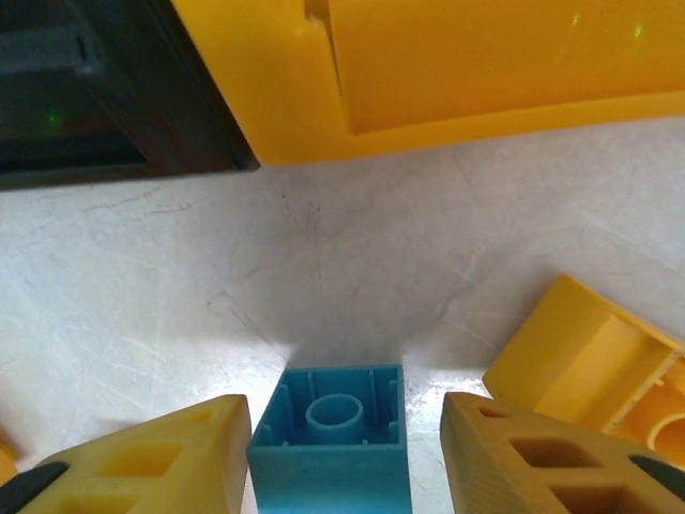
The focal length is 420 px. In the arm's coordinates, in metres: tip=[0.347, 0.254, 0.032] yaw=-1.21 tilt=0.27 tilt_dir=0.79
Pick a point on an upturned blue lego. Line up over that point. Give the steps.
Upturned blue lego: at (333, 451)
Going straight down, the gripper lands at: (344, 417)
Error right in the picture ≈ 0.000 m
Error up in the picture ≈ 0.002 m
Picture right, in the arm's axes = (cos(yaw), sin(yaw)) = (cos(-1.21), sin(-1.21)) = (0.353, -0.936)
Picture up, in the arm's axes = (-sin(yaw), cos(yaw)) = (0.936, 0.353)
Move = error right · picture right + error up · picture up = 0.000 · (0.353, -0.936) + 0.002 · (0.936, 0.353) = (0.002, 0.001) m
New position = tip + move = (0.347, 0.254) + (0.002, 0.001) = (0.349, 0.255) m
Distance to move = √(0.002² + 0.001²) = 0.002 m
Already lined up (within 0.02 m)? 0.002 < 0.02, so yes
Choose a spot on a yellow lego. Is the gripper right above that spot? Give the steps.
Yellow lego: at (583, 354)
Going straight down, the gripper lands at: (344, 417)
Error right in the picture ≈ 0.048 m
Error up in the picture ≈ 0.017 m
Picture right, in the arm's axes = (cos(yaw), sin(yaw)) = (cos(-1.21), sin(-1.21)) = (0.353, -0.936)
Picture up, in the arm's axes = (-sin(yaw), cos(yaw)) = (0.936, 0.353)
Move = error right · picture right + error up · picture up = 0.048 · (0.353, -0.936) + 0.017 · (0.936, 0.353) = (0.033, -0.039) m
New position = tip + move = (0.347, 0.254) + (0.033, -0.039) = (0.380, 0.215) m
Distance to move = √(0.033² + (-0.039)²) = 0.051 m
Lined up (within 0.02 m)? 0.051 ≥ 0.02, so no
